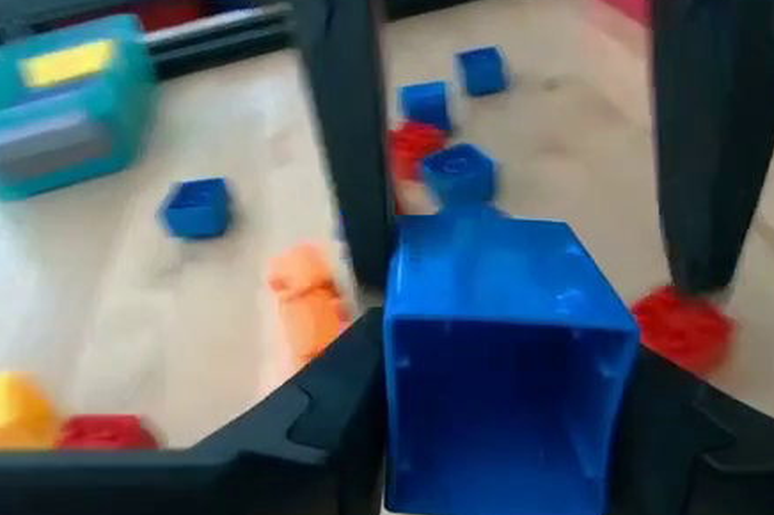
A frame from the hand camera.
**Question:** Which way, up or down in the image, would the blue block @ (508, 322) have to slide to end up at the blue brick @ (197, 206)?
**Answer:** Up.

**Question:** Given a 7 cm finger opening, is the blue brick @ (197, 206) too wide? Yes or no?
**Answer:** No.

**Question:** Looking at this image, is the blue block @ (508, 322) placed to the right or the left of the blue brick @ (197, 206)?
**Answer:** Right.

**Question:** Okay, so there's the blue brick @ (197, 206). Is the blue block @ (508, 322) farther from the camera than that, or closer?
**Answer:** Closer.

